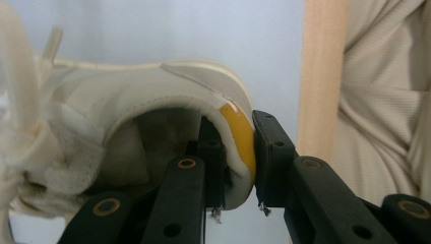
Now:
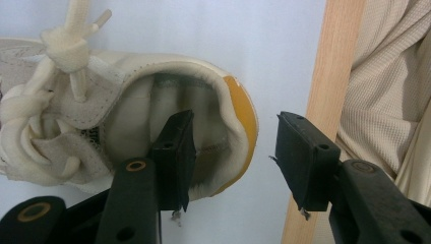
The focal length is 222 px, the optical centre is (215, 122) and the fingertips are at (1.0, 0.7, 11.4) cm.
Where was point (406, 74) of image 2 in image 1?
[409, 43]
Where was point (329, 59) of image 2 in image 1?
[320, 37]
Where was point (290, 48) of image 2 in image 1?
[275, 32]
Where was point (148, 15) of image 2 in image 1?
[142, 21]
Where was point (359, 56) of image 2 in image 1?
[358, 29]
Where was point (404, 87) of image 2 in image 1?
[409, 57]
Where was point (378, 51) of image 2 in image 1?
[378, 22]
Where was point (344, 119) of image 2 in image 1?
[348, 96]
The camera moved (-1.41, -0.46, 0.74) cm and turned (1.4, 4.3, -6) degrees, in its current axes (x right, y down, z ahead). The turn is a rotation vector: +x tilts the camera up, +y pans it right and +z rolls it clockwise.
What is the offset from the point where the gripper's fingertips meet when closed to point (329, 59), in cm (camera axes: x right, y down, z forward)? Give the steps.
Same point in image 1: (320, 37)
Lens distortion: small
Corrected for the turn = (320, 37) rotated by (-1.4, -4.3, 6) degrees = (307, 56)
Shift in x = 307 - 329 = -22 px
Pixels from centre = 307 - 215 = 92 px
Depth = (focal length * move right - pixels from centre * move ahead) / shift = (222 * (-1.41) - 92 * 0.74) / (-22) = (-313.02 - 68.08) / (-22) = -381.1 / (-22) = 17.3 cm
Right of the camera = (x - centre x) * depth / focal length = (329 - 215) * 17.3 / 222 = 8.9 cm
Down from the camera = (y - centre y) * depth / focal length = (59 - 122) * 17.3 / 222 = -4.9 cm
From the fingertips = (right, down, depth) - fingertips = (8.9, -4.9, 17.3) - (1.0, 0.7, 11.4) = (7.9, -5.6, 5.9) cm
Would closing now pinch that exact spot? no
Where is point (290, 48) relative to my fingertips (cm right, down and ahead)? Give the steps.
Same point in image 1: (275, 32)
Lens distortion: small
Corrected for the turn = (275, 32) rotated by (-1.4, -4.3, 6) degrees = (265, 46)
Shift in x = 265 - 290 = -25 px
Pixels from centre = 265 - 215 = 50 px
Depth = (focal length * move right - pixels from centre * move ahead) / shift = (222 * (-1.41) - 50 * 0.74) / (-25) = (-313.02 - 37) / (-25) = -350.02 / (-25) = 14.0 cm
Right of the camera = (x - centre x) * depth / focal length = (290 - 215) * 14.0 / 222 = 4.7 cm
Down from the camera = (y - centre y) * depth / focal length = (48 - 122) * 14.0 / 222 = -4.7 cm
From the fingertips = (right, down, depth) - fingertips = (4.7, -4.7, 14.0) - (1.0, 0.7, 11.4) = (3.7, -5.4, 2.6) cm
Would closing now pinch that exact spot? no
